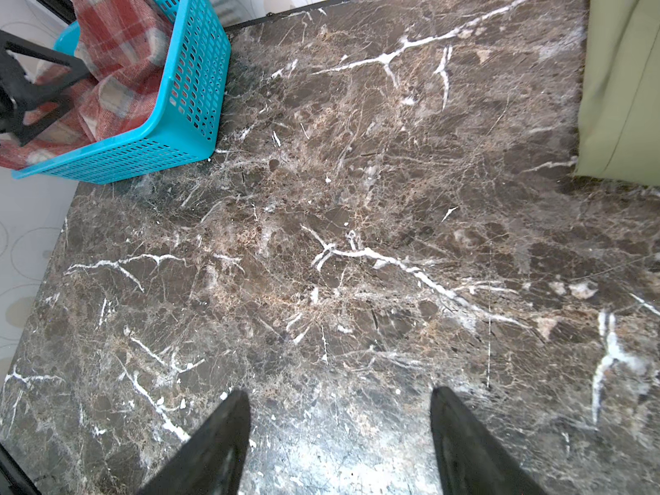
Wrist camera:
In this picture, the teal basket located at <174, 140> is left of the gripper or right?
left
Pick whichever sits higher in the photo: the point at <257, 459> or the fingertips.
the fingertips
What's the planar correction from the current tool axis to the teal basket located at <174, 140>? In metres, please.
0.201 m to the left / 0.043 m up
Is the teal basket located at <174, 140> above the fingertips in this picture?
yes
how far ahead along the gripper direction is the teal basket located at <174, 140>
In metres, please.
0.299 m
